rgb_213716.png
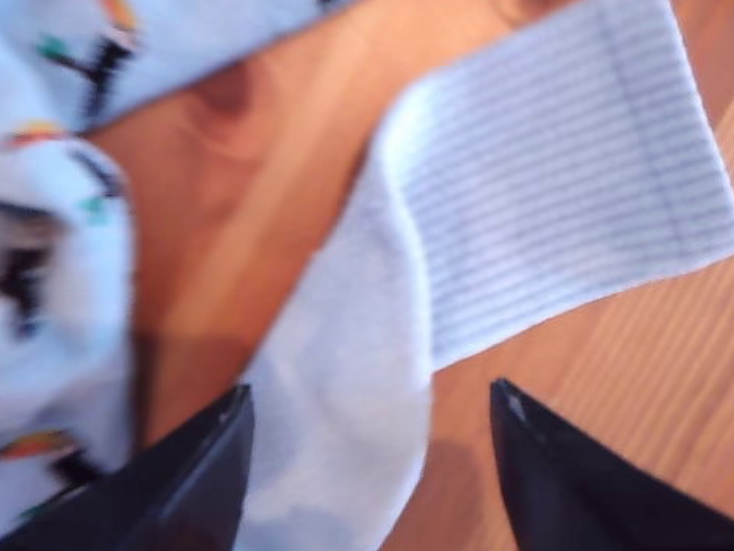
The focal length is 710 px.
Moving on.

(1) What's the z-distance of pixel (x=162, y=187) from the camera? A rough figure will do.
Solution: 17 cm
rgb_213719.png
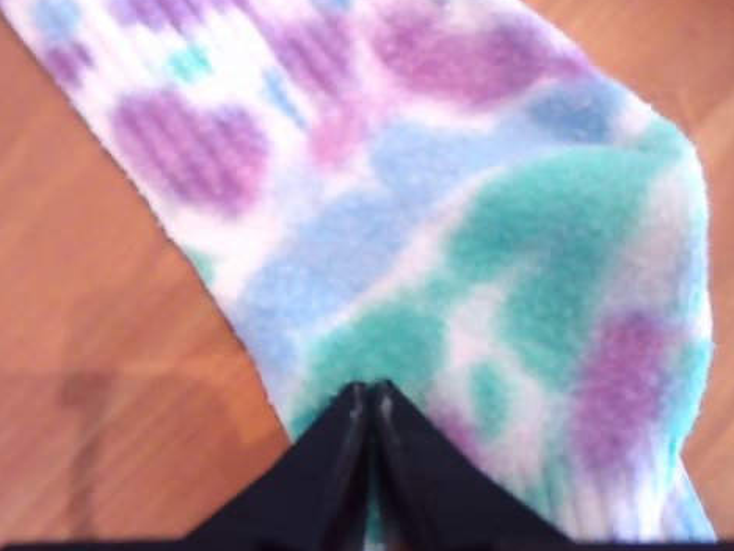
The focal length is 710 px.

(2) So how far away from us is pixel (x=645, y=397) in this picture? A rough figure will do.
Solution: 12 cm
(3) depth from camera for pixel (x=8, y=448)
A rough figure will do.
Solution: 13 cm
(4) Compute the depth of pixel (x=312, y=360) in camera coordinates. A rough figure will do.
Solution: 12 cm
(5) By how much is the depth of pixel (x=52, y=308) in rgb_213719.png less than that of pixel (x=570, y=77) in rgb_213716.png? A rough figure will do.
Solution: 4 cm
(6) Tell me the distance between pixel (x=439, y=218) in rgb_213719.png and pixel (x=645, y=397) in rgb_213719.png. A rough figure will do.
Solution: 5 cm
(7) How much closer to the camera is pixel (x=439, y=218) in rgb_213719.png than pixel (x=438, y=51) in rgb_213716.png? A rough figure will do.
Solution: 5 cm
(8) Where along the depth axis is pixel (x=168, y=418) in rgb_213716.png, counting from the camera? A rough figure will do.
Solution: 17 cm
